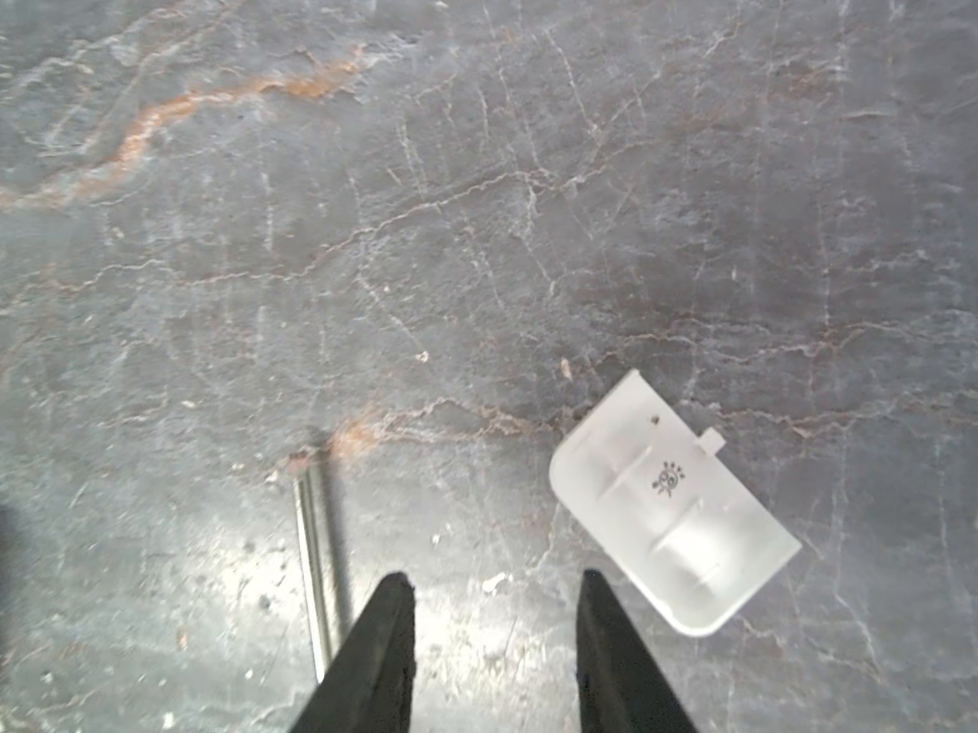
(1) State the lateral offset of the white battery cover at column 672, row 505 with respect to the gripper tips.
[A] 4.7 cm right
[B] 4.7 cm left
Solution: [A] 4.7 cm right
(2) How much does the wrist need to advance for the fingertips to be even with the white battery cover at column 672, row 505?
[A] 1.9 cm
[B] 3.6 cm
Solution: [B] 3.6 cm
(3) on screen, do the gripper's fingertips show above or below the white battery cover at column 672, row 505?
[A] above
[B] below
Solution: [B] below
